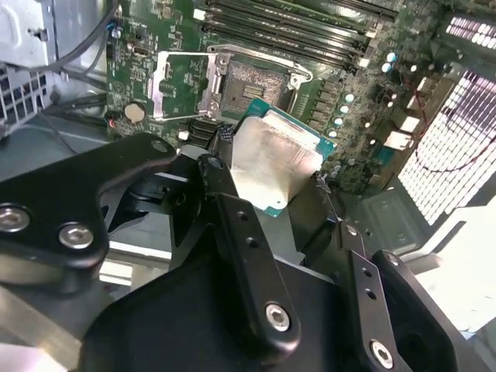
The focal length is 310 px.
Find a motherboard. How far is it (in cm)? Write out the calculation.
Location: (339, 63)
Endpoints: (108, 96), (411, 96)
Apparent span = 411 - 108 = 303 px
Actual span ≈ 30.1 cm
Distance from the camera = focal length × actual span / apparent span = 310 × 30.1 / 303 = 30.8 cm
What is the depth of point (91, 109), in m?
0.336
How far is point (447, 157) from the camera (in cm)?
25.3
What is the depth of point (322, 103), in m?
0.304
